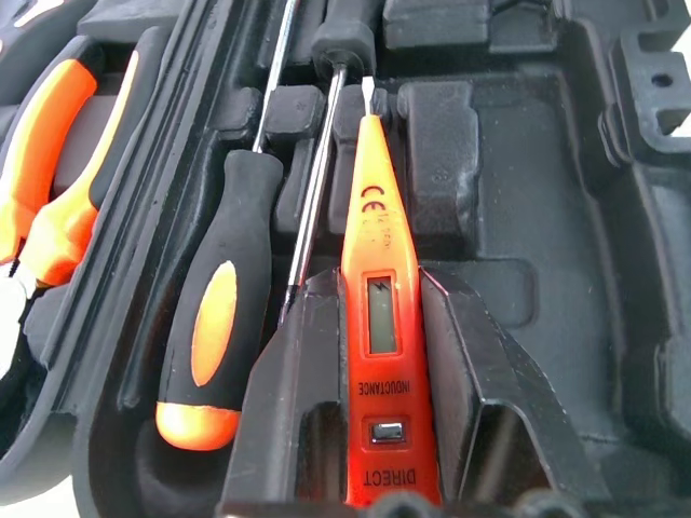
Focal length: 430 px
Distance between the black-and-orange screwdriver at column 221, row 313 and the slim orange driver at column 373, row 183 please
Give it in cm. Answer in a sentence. The direct distance between the black-and-orange screwdriver at column 221, row 313 and the slim orange driver at column 373, row 183 works out to 4.8 centimeters.
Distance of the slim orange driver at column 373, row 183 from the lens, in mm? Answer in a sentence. The camera is separated from the slim orange driver at column 373, row 183 by 99 millimeters.
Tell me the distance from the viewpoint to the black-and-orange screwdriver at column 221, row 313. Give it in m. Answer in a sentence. In camera coordinates, the black-and-orange screwdriver at column 221, row 313 has a depth of 0.105 meters.
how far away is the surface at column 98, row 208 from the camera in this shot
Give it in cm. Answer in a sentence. From the lens, the surface at column 98, row 208 is about 12.4 centimeters away.
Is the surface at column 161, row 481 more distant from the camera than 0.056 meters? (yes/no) Yes
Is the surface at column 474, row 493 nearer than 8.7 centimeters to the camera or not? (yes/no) Yes
